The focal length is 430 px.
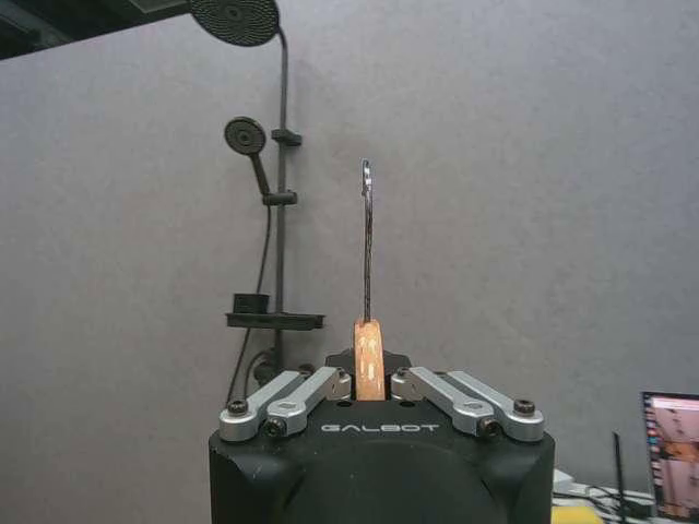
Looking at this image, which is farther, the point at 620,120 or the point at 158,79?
the point at 158,79

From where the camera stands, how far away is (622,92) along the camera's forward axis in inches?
41.27

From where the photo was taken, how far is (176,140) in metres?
1.511

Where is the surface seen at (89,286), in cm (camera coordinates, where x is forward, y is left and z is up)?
(161.9, 97.8, -8.2)

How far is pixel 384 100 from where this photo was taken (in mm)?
1254

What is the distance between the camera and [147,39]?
159.2 centimetres

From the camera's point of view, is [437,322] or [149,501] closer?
[437,322]

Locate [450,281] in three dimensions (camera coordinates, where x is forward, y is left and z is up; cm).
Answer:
(116.9, -28.7, -4.4)

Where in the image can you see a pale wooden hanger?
(368, 353)

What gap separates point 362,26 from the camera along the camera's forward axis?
128.9 centimetres

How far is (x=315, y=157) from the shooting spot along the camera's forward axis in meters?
1.322

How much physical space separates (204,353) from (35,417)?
863mm

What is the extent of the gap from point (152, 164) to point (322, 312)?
2.793ft

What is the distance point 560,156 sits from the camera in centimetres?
108.9

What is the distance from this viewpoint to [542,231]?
109.7cm

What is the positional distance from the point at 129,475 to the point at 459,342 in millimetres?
1254

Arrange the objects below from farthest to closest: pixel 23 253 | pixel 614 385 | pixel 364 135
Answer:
pixel 23 253 > pixel 364 135 > pixel 614 385

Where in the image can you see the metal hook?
(368,240)

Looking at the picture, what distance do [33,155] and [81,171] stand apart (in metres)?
0.303
